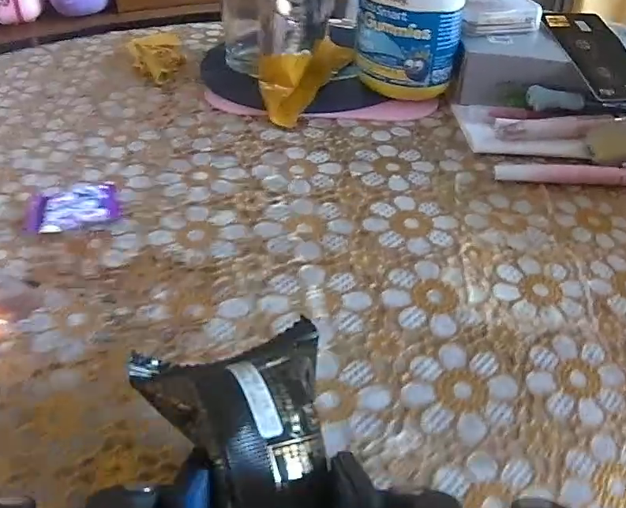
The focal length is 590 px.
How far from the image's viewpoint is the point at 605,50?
1.097ft

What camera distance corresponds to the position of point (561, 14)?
1.160 ft

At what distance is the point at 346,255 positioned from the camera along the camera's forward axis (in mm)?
253

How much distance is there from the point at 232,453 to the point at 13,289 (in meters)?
0.16

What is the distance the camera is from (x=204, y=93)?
360 millimetres

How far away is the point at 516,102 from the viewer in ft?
1.12

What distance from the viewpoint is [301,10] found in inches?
11.99

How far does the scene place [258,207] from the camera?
0.904 ft

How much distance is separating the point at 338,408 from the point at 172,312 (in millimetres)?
78

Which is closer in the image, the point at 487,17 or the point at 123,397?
the point at 123,397

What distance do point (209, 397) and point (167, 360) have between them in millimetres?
86

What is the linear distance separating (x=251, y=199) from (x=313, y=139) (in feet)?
0.20

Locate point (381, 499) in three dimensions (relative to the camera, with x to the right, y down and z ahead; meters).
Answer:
(0.013, 0.044, 0.098)

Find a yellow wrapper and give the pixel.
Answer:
[155, 54]

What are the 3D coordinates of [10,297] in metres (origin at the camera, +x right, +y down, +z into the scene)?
(-0.132, 0.017, 0.234)

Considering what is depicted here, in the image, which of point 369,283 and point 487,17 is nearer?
point 369,283

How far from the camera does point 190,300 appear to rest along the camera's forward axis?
23.3cm

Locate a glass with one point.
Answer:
(245,18)

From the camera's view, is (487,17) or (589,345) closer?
(589,345)

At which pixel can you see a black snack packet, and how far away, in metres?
(260, 420), 0.130 metres

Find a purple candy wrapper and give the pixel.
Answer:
(73, 207)
